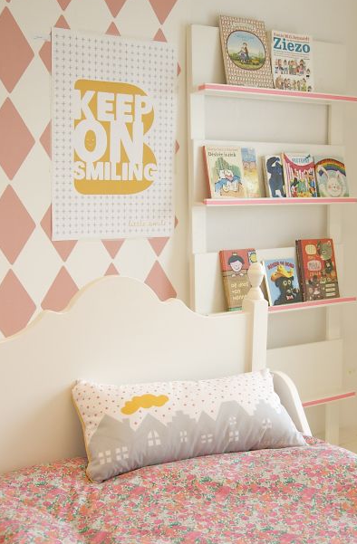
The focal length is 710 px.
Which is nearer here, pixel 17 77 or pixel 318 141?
pixel 17 77

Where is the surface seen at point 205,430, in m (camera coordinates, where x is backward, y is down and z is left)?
(-1.90, 0.43, -0.07)

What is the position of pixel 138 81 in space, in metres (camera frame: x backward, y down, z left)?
(-2.58, -0.69, 0.15)

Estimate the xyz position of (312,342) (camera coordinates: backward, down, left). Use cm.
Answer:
(-315, 31, -60)

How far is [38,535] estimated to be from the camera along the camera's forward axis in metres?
1.49

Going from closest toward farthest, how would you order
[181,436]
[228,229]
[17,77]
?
1. [181,436]
2. [17,77]
3. [228,229]

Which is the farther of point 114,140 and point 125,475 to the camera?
point 114,140

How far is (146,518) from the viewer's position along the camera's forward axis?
160cm

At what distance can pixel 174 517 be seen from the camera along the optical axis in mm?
1603

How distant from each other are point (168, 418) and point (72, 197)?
95cm

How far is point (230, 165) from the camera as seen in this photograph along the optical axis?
8.98 feet

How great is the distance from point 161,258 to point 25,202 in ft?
1.90

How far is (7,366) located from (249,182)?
1.34 metres

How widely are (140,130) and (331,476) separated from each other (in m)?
1.43

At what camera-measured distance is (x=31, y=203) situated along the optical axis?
94.6 inches

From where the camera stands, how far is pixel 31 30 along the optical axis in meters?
2.34

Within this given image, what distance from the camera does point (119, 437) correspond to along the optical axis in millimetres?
1817

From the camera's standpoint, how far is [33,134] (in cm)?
239

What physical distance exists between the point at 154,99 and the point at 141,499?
1512mm

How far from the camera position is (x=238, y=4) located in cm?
278

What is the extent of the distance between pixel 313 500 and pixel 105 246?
1242 mm

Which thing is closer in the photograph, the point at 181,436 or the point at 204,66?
the point at 181,436

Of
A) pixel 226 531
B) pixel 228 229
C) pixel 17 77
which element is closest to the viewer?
pixel 226 531
